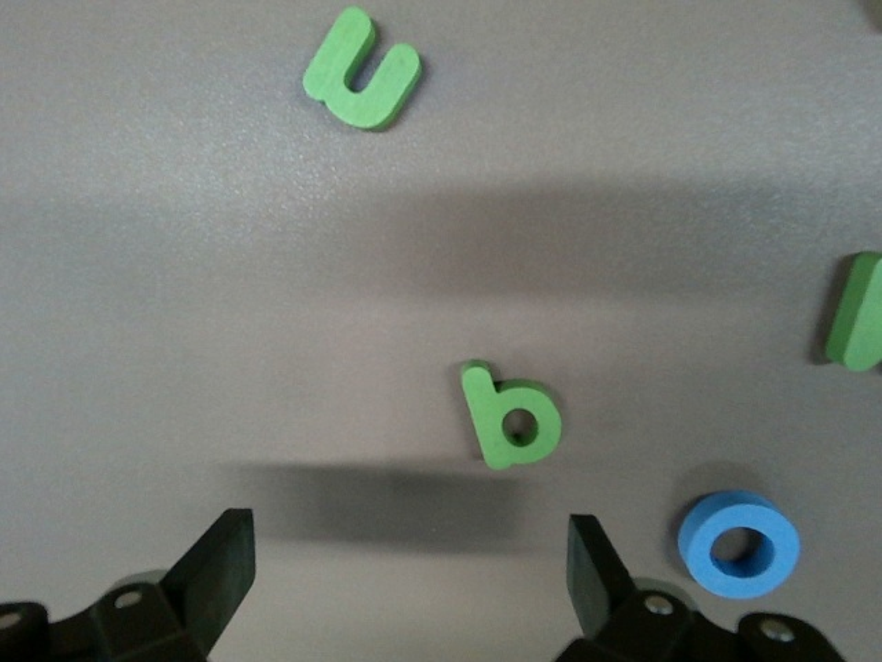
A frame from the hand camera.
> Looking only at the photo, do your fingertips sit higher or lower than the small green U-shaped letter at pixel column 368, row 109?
lower
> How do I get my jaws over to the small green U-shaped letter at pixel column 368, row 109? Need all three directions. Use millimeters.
left by 9 mm, then up by 122 mm, then back by 19 mm
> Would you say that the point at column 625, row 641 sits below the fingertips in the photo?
yes
